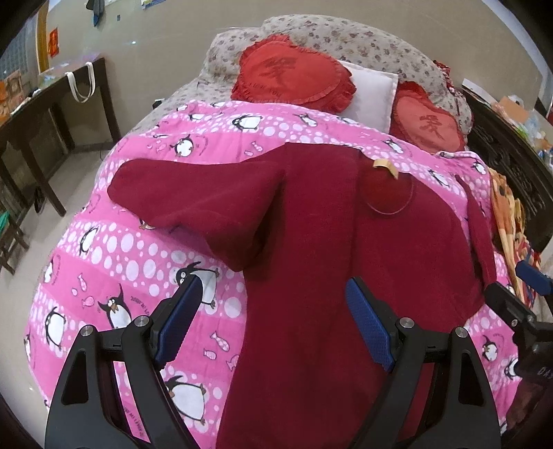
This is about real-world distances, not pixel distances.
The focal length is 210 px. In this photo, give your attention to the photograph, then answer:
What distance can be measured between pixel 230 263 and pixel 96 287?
180mm

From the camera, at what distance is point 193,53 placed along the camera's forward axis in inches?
33.55

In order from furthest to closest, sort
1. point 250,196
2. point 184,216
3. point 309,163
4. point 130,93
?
point 130,93 > point 309,163 > point 250,196 > point 184,216

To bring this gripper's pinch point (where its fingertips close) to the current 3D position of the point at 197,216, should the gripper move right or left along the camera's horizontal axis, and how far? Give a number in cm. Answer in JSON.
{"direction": "left", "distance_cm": 6.7}

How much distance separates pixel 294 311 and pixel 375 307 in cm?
12.4

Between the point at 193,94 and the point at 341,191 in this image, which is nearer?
the point at 341,191

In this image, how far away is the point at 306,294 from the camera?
0.20 metres

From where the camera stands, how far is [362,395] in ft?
0.50

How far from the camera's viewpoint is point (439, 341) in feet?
0.19

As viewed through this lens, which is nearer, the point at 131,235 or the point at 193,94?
the point at 131,235

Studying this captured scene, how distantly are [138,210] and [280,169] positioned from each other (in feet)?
0.65

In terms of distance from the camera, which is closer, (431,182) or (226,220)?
(226,220)

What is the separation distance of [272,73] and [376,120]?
0.40 meters

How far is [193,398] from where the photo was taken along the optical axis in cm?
15.2

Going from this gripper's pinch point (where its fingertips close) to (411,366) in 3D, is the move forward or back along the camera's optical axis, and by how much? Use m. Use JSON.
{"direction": "back", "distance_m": 0.083}

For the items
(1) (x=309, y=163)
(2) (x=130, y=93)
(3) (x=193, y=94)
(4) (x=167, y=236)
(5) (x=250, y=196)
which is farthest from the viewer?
(2) (x=130, y=93)

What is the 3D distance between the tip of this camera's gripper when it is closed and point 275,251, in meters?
0.10

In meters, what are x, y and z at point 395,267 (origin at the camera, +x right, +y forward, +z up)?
(0.144, 0.220, -0.049)

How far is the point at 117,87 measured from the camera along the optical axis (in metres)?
0.97

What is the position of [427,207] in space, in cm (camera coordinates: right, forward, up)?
(23.2, 26.1, 2.8)

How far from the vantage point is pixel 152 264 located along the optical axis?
8.78 inches

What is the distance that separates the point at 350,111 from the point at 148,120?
2.183ft

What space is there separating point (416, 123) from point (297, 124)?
24.97 inches

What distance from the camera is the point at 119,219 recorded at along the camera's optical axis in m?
0.24

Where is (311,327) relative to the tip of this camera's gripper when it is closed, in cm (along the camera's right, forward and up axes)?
(3.8, 6.1, -6.6)

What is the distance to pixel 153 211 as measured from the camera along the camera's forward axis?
0.802ft

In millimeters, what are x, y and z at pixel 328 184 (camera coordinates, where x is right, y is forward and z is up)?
(70, 263, 54)
